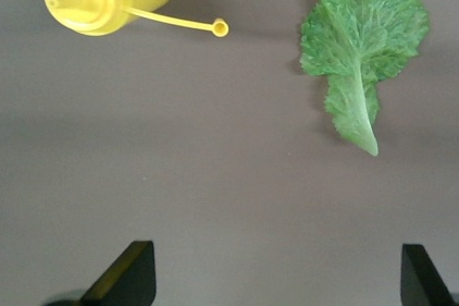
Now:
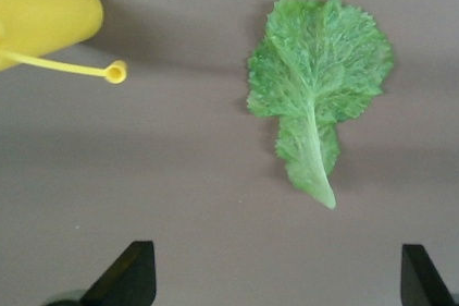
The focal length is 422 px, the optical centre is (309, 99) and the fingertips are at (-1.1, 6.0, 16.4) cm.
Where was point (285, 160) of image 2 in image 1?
[333, 114]
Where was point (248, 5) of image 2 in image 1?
out of view
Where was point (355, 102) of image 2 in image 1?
[393, 63]
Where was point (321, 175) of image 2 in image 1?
[366, 126]
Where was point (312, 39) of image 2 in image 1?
[358, 6]
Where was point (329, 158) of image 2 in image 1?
[370, 112]
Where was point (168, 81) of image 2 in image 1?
[229, 44]
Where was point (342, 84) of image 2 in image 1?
[385, 45]
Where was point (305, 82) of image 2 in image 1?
[352, 44]
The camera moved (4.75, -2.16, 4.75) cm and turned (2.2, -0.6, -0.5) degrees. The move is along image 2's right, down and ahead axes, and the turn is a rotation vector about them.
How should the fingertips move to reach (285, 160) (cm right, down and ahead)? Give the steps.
Same point in image 1: (333, 114)
Lens distortion: small
Corrected for the turn = (333, 114) rotated by (-2.2, 0.6, 0.5) degrees = (337, 130)
Parallax in x = 337 − 285 = 52 px
Pixels from centre = 337 − 309 = 28 px
Depth = (focal length × move right − pixels from centre × move ahead) / parallax = (422 × 4.75 − 28 × 4.75) / 52 = (2004.5 − 133) / 52 = 1871.5 / 52 = 36.0 cm
Right of the camera = (x − centre x) × depth / focal length = (285 − 309) × 36.0 / 422 = -2.0 cm
Down from the camera = (y − centre y) × depth / focal length = (160 − 99) × 36.0 / 422 = 5.2 cm
From the fingertips = (right, down, depth) − fingertips = (-2.0, 5.2, 36.0) − (-1.1, 6.0, 16.4) = (-0.9, -0.8, 19.6) cm
Between the fingers? no
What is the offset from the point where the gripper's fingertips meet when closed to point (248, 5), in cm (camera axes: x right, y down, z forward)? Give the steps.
Same point in image 1: out of view, so can't triangulate
Depth ≈ 34.1 cm
Right of the camera = (x − centre x) × depth / focal length = (248 − 309) × 34.1 / 422 = -4.9 cm
Down from the camera = (y − centre y) × depth / focal length = (5 − 99) × 34.1 / 422 = -7.6 cm
From the fingertips = (right, down, depth) − fingertips = (-4.9, -7.6, 34.1) − (-1.1, 6.0, 16.4) = (-3.8, -13.6, 17.7) cm
Between the fingers? no
